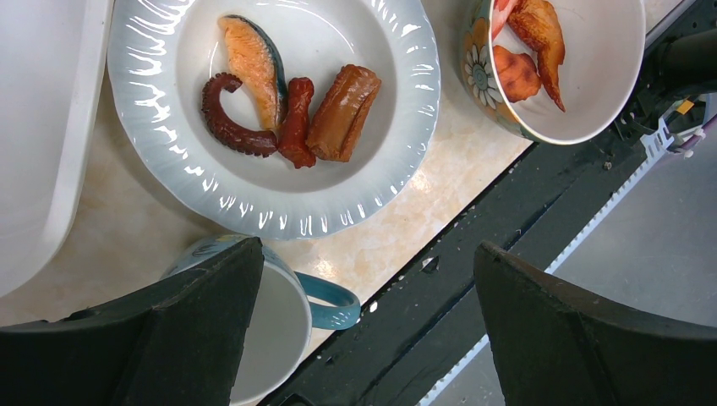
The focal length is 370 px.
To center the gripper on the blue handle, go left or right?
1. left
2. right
1

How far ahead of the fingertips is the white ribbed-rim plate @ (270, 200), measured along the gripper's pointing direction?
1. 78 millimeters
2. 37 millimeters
1

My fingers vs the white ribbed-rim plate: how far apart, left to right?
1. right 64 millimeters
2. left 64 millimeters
2

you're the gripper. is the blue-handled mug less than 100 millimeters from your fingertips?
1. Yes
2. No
1

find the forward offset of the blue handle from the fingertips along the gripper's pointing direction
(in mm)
6 millimeters

